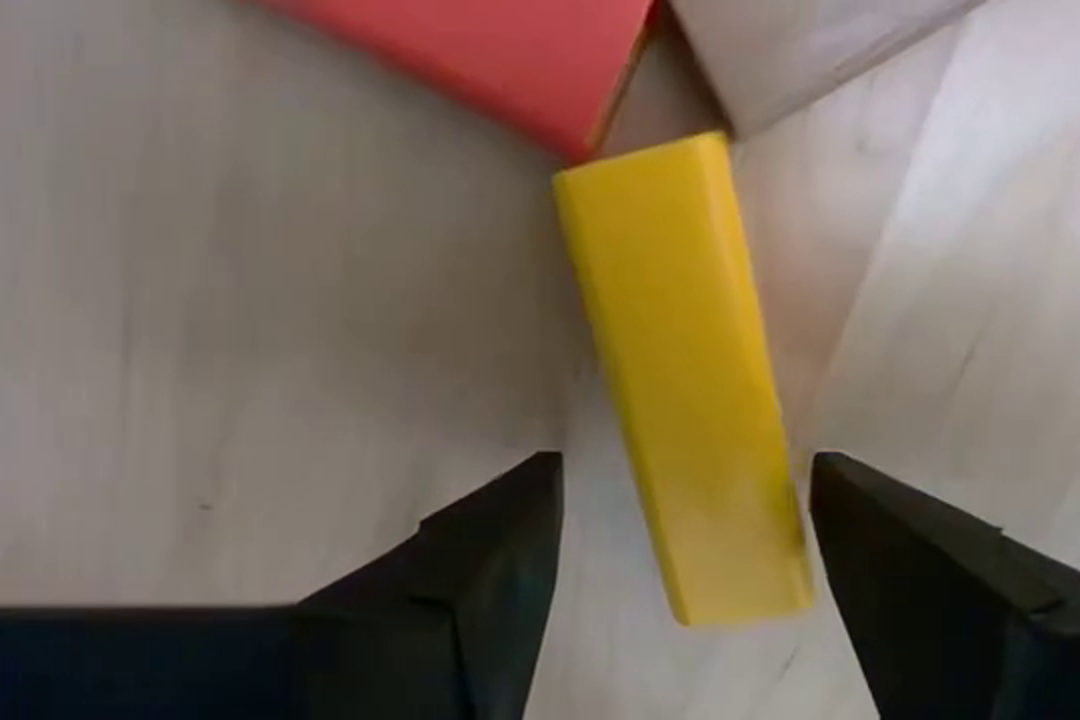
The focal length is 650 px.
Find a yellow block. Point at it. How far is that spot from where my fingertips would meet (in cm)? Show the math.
Where the fingertips would meet: pixel (696, 473), depth ~ 10.9 cm
Yellow block: pixel (681, 369), depth ~ 8.9 cm
Ahead = object depth - fingertip depth = 8.9 - 10.9 = -2.0 cm
Right of the fingertips ~ -0.4 cm
Down from the fingertips ~ -1.8 cm
Distance = sqrt(ahead**2 + right**2 + down**2) = sqrt((-2.0)**2 + (-0.4)**2 + (-1.8)**2) = 2.7 cm
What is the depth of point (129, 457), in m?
0.11
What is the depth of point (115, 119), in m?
0.10
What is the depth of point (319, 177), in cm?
9.9
